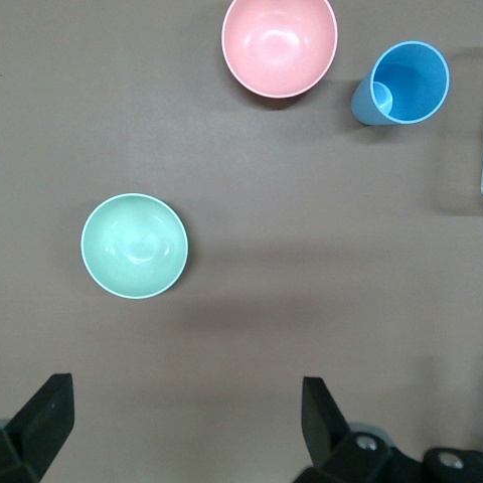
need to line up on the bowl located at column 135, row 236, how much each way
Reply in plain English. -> The alignment correction needed for the bowl located at column 135, row 236 in the gripper's own frame is 97 mm to the left and 25 mm up.
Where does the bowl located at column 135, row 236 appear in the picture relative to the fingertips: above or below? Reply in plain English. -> The bowl located at column 135, row 236 appears above the fingertips in the picture.
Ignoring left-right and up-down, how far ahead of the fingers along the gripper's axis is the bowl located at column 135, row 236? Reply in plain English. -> The remaining forward travel before the fingers are even with the bowl located at column 135, row 236 is 374 mm.
